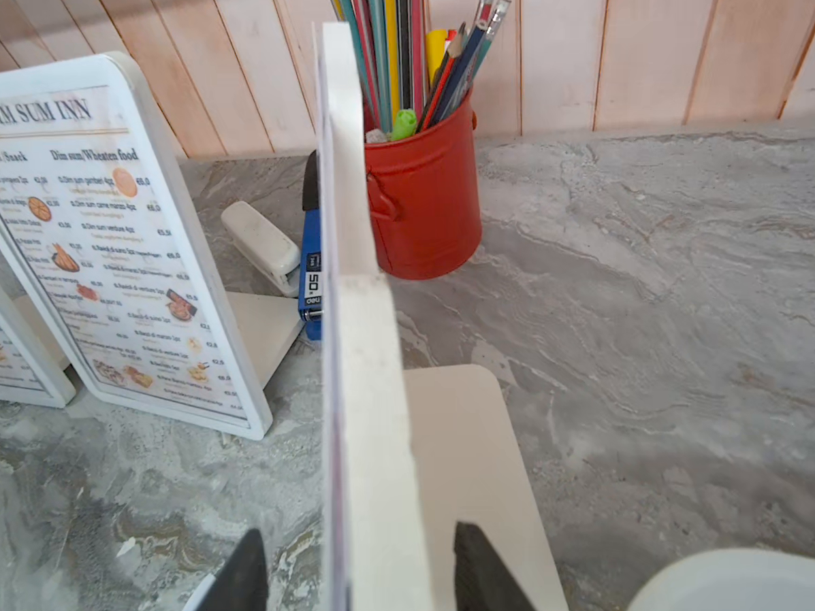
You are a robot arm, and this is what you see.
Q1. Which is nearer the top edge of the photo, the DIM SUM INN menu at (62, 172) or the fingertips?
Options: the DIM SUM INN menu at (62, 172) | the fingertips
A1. the DIM SUM INN menu at (62, 172)

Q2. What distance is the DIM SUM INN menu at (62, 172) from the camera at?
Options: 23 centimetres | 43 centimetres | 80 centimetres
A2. 23 centimetres

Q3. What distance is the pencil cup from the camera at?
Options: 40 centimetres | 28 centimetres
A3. 28 centimetres

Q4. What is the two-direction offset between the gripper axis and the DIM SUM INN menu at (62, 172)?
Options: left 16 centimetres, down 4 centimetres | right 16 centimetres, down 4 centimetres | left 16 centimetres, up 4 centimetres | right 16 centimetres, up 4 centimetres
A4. left 16 centimetres, up 4 centimetres

